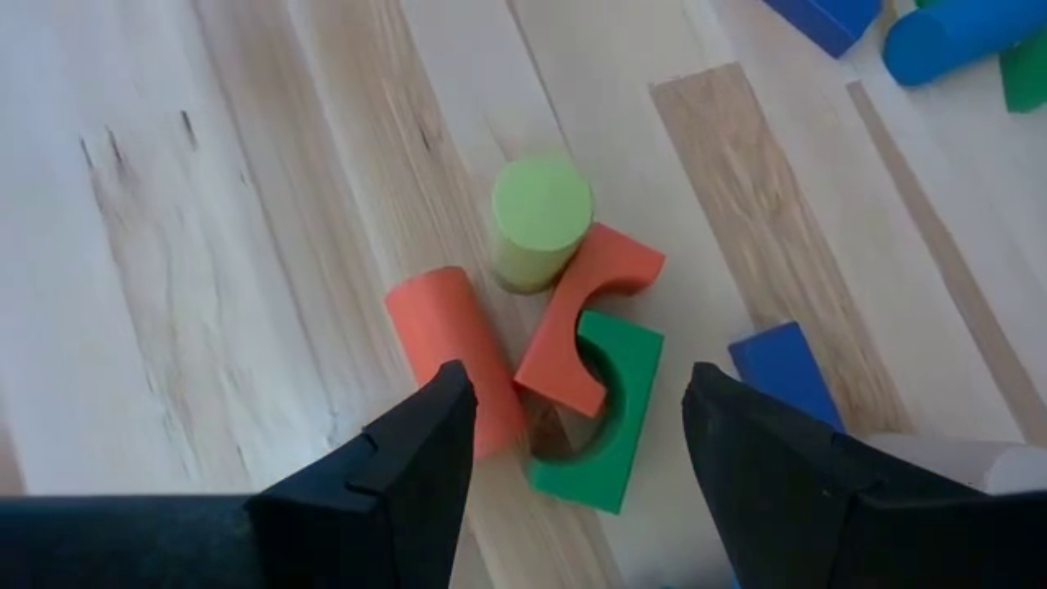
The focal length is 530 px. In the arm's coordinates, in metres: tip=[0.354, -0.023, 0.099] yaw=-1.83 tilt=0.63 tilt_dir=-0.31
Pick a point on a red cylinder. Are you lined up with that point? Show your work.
Red cylinder: pixel (444, 341)
Where the gripper would land if lowered vertically: (549, 417)
Error right in the picture ~ -0.036 m
Error up in the picture ~ 0.023 m
Picture right, in the arm's axes = (cos(yaw), sin(yaw)) = (cos(-1.83), sin(-1.83)) = (-0.256, -0.967)
Picture up, in the arm's axes = (-sin(yaw), cos(yaw)) = (0.967, -0.256)
Move = error right * picture right + error up * picture up = -0.036 * (-0.256, -0.967) + 0.023 * (0.967, -0.256) = (0.031, 0.029) m
New position = tip + move = (0.354, -0.023) + (0.031, 0.029) = (0.385, 0.006) m
Distance to move = sqrt(0.031**2 + 0.029**2) = 0.042 m
Lined up (within 0.02 m)? 0.042 >= 0.02, so no
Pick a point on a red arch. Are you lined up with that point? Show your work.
Red arch: pixel (570, 318)
Where the gripper would land if lowered vertically: (549, 417)
Error right in the picture ~ 0.005 m
Error up in the picture ~ 0.030 m
Picture right, in the arm's axes = (cos(yaw), sin(yaw)) = (cos(-1.83), sin(-1.83)) = (-0.256, -0.967)
Picture up, in the arm's axes = (-sin(yaw), cos(yaw)) = (0.967, -0.256)
Move = error right * picture right + error up * picture up = 0.005 * (-0.256, -0.967) + 0.030 * (0.967, -0.256) = (0.028, -0.013) m
New position = tip + move = (0.354, -0.023) + (0.028, -0.013) = (0.382, -0.036) m
Distance to move = sqrt(0.028**2 + (-0.013)**2) = 0.031 m
Lined up (within 0.02 m)? 0.031 >= 0.02, so no
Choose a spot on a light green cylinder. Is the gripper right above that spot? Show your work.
Light green cylinder: pixel (540, 213)
Where the gripper would land if lowered vertically: (549, 417)
Error right in the picture ~ -0.006 m
Error up in the picture ~ 0.052 m
Picture right, in the arm's axes = (cos(yaw), sin(yaw)) = (cos(-1.83), sin(-1.83)) = (-0.256, -0.967)
Picture up, in the arm's axes = (-sin(yaw), cos(yaw)) = (0.967, -0.256)
Move = error right * picture right + error up * picture up = -0.006 * (-0.256, -0.967) + 0.052 * (0.967, -0.256) = (0.052, -0.008) m
New position = tip + move = (0.354, -0.023) + (0.052, -0.008) = (0.406, -0.031) m
Distance to move = sqrt(0.052**2 + (-0.008)**2) = 0.053 m
Lined up (within 0.02 m)? 0.053 >= 0.02, so no
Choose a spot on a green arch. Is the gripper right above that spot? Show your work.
Green arch: pixel (609, 416)
Where the gripper would land if lowered vertically: (549, 417)
Error right in the picture ~ 0.020 m
Error up in the picture ~ -0.001 m
Picture right, in the arm's axes = (cos(yaw), sin(yaw)) = (cos(-1.83), sin(-1.83)) = (-0.256, -0.967)
Picture up, in the arm's axes = (-sin(yaw), cos(yaw)) = (0.967, -0.256)
Move = error right * picture right + error up * picture up = 0.020 * (-0.256, -0.967) + (-0.001) * (0.967, -0.256) = (-0.006, -0.019) m
New position = tip + move = (0.354, -0.023) + (-0.006, -0.019) = (0.348, -0.042) m
Distance to move = sqrt((-0.006)**2 + (-0.019)**2) = 0.01992 m
Lined up (within 0.02 m)? 0.01992 < 0.02, so yes
